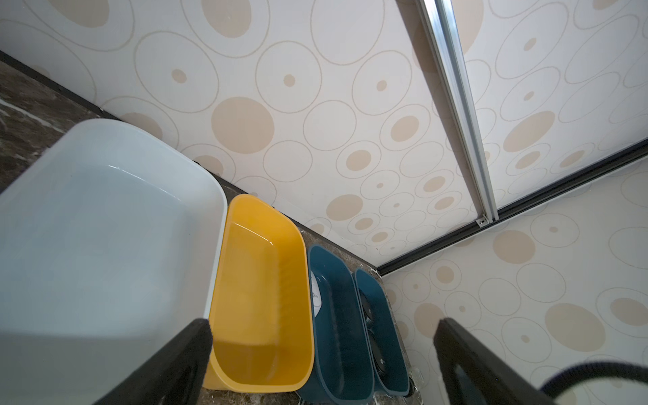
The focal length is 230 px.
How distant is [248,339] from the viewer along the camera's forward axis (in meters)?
0.31

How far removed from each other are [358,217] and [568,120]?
531 mm

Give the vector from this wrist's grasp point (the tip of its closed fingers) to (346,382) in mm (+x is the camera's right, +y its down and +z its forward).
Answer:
(46, 265, 326)

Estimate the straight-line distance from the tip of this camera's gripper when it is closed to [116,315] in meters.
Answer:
0.24

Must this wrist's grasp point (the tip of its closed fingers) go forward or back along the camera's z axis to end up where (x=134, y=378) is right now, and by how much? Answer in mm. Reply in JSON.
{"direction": "back", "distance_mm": 31}

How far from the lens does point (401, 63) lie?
370mm

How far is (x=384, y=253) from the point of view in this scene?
88.6 cm

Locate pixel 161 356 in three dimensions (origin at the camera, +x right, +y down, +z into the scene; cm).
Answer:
(-5.1, 4.6, 7.1)

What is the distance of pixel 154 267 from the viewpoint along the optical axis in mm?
268

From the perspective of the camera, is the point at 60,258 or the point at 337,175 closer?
the point at 60,258

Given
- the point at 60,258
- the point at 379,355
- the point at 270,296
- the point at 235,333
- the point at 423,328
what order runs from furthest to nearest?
1. the point at 423,328
2. the point at 379,355
3. the point at 270,296
4. the point at 235,333
5. the point at 60,258

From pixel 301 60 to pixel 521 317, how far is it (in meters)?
0.85

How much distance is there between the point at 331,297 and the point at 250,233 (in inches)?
9.64

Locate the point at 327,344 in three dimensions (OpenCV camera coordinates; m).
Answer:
(0.012, 0.260, 0.442)

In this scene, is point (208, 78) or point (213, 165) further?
point (213, 165)

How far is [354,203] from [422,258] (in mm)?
437

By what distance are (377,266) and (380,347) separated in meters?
0.40

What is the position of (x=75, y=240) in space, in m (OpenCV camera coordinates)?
(-0.244, 0.035, 0.223)

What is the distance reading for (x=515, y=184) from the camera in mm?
676

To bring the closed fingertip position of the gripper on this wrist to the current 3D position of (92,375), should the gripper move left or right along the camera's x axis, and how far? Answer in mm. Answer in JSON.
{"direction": "left", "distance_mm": 194}

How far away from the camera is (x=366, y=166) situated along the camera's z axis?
1.740 ft

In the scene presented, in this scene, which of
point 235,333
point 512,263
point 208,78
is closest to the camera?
point 235,333

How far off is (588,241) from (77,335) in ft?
3.46

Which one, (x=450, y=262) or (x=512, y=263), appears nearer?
(x=512, y=263)

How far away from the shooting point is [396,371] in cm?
53.0

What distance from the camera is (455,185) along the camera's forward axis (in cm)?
63.6
